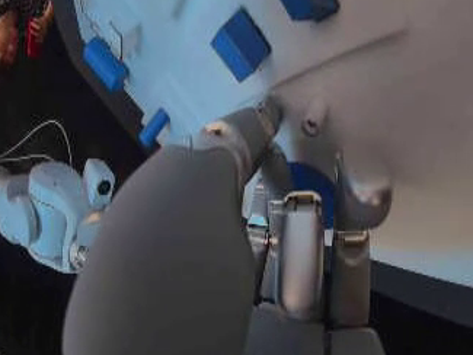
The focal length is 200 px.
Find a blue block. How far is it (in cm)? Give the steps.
Position in the image: (239, 42)
Opposite edges: (225, 23), (257, 66)
Apparent span = √((257 - 225)² + (66 - 23)²) = 54 px
Physical span ≈ 2.0 cm
Depth = focal length · physical span / apparent span = 200 · 2.0 / 54 = 7.4 cm
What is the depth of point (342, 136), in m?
0.091
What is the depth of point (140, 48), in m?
0.166
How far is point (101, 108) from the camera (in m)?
0.542
